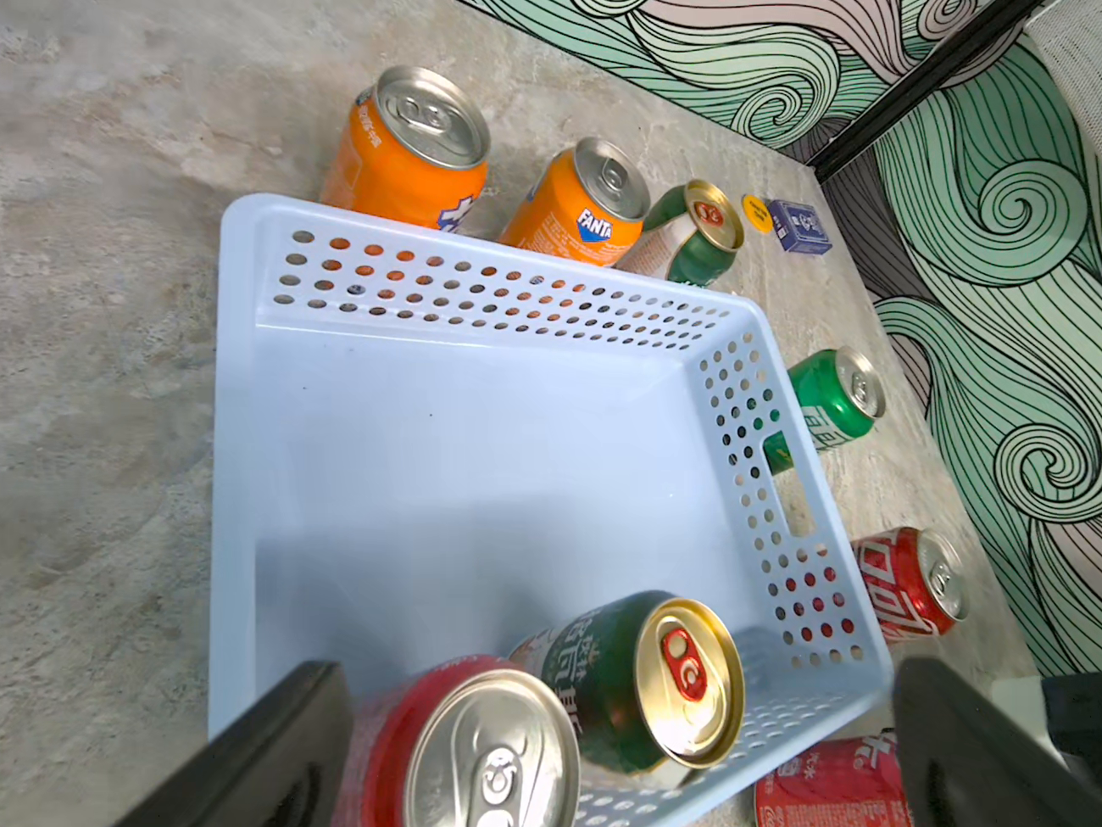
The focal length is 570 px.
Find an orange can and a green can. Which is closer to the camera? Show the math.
Orange can: at (412, 158), depth ~ 25.0 cm
Green can: at (689, 243), depth ~ 36.9 cm
Comparison: 25.0 < 36.9
Closer: orange can
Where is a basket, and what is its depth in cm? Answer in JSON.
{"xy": [497, 420], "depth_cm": 34.2}
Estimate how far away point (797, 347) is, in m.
0.612
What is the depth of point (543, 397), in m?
0.370
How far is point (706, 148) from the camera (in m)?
0.679
